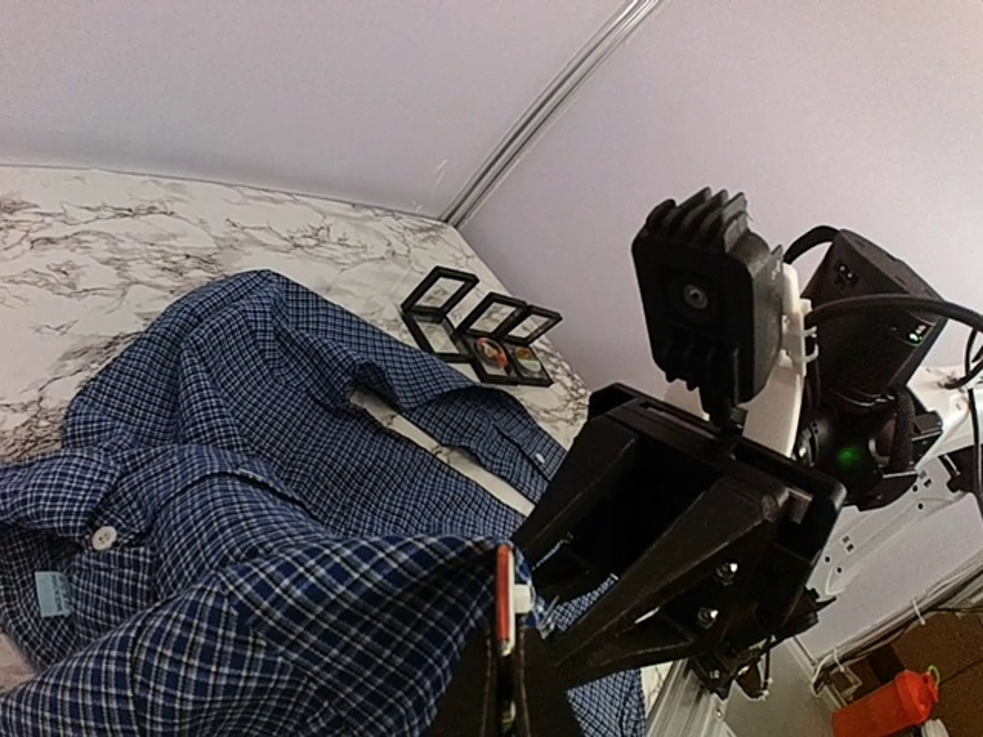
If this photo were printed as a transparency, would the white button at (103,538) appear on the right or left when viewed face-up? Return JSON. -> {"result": "left"}
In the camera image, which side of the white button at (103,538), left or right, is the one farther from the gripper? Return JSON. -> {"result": "left"}
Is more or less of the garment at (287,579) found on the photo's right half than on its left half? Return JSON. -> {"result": "less"}
